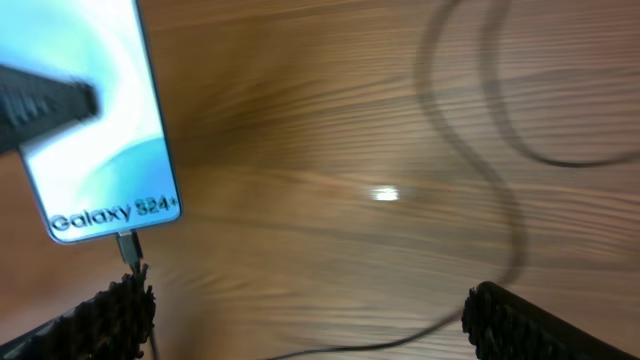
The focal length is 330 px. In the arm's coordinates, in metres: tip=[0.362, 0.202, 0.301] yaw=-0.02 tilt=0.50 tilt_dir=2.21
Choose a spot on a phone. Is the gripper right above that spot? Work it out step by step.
Phone: pixel (72, 40)
Going straight down, the gripper lands at: (399, 198)
Error right in the image ≈ -0.144 m
Error up in the image ≈ 0.102 m
Image right, in the arm's axes = (cos(yaw), sin(yaw)) = (cos(-0.02), sin(-0.02)) = (1.000, -0.020)
Image up, in the arm's axes = (-sin(yaw), cos(yaw)) = (0.020, 1.000)
Move = error right · image right + error up · image up = -0.144 · (1.000, -0.020) + 0.102 · (0.020, 1.000) = (-0.142, 0.105) m
Goal = tip + move = (0.362, 0.202) + (-0.142, 0.105) = (0.220, 0.307) m
Distance to move = √((-0.142)² + 0.105²) = 0.177 m
Lined up (within 0.02 m)? 0.177 ≥ 0.02, so no
